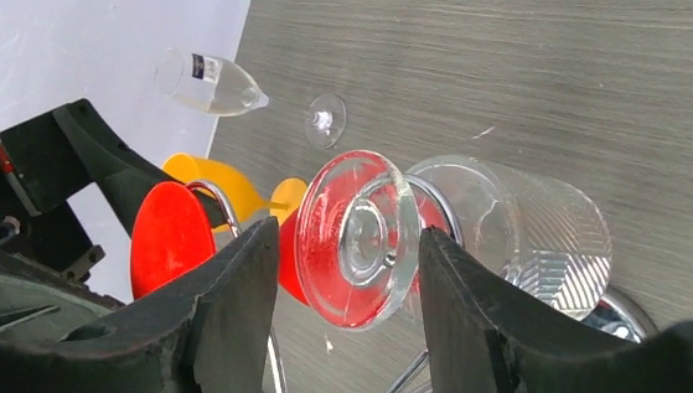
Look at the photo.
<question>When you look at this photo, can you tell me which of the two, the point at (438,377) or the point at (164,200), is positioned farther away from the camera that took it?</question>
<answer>The point at (164,200)</answer>
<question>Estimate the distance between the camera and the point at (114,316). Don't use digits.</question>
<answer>Nine centimetres</answer>
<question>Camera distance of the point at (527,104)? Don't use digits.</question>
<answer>Forty-nine centimetres</answer>
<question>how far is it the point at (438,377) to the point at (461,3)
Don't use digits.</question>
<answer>Fifty-one centimetres</answer>
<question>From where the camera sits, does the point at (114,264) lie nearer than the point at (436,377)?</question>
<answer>No</answer>
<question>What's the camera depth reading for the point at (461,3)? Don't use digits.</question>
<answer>Fifty-five centimetres</answer>
